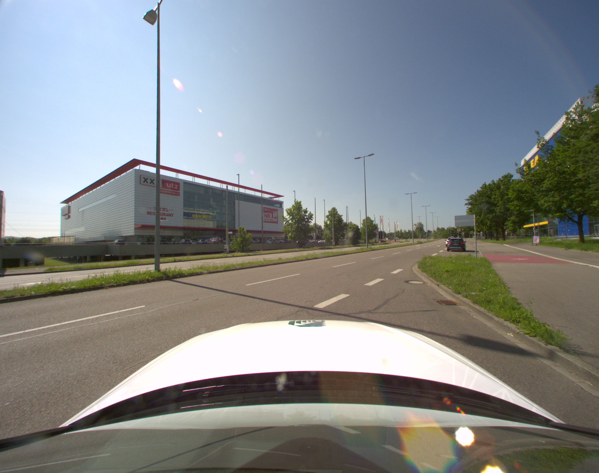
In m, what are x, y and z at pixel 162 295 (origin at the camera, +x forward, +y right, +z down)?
(6.58, -4.15, 1.74)

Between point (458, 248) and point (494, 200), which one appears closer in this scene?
point (458, 248)

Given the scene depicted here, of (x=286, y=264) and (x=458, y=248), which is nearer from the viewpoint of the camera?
(x=286, y=264)

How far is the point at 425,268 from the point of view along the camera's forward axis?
34.0ft

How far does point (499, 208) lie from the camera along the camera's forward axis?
48958 mm

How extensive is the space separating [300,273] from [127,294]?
6.41 meters

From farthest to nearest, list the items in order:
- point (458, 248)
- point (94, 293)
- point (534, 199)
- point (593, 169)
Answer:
1. point (534, 199)
2. point (458, 248)
3. point (593, 169)
4. point (94, 293)

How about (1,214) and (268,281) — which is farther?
(1,214)

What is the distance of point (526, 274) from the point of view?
808cm

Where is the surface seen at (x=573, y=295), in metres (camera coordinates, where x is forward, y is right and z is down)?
(5.12, 6.15, 1.37)

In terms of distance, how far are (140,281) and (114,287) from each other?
78cm

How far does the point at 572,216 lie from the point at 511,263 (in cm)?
3289

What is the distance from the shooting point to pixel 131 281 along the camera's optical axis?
27.0ft

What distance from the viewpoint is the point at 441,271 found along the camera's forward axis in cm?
906

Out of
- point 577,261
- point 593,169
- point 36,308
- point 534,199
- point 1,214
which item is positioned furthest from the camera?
point 534,199

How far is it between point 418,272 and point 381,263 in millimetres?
4264

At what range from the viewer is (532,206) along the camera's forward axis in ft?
105

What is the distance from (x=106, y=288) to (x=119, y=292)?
747mm

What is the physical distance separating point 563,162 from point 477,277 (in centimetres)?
2523

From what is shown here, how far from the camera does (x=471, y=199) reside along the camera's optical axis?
183 ft

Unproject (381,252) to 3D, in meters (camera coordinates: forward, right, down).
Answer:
(24.06, 8.34, 1.86)

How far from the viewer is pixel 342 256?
65.5 feet

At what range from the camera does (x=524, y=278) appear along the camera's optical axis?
291 inches
